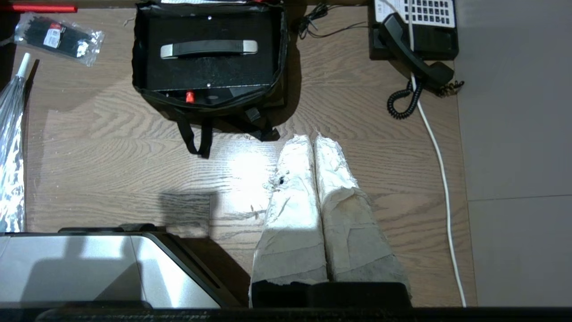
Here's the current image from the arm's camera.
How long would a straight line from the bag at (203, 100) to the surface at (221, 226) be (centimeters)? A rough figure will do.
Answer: About 29 centimeters.
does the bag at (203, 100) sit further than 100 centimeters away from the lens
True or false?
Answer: False.
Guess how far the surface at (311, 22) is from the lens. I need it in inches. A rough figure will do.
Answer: About 30 inches.
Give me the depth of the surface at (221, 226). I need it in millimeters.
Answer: About 681 millimeters.
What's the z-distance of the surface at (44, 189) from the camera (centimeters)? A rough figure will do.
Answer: About 71 centimeters.
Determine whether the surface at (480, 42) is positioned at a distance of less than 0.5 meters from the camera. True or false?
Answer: False.
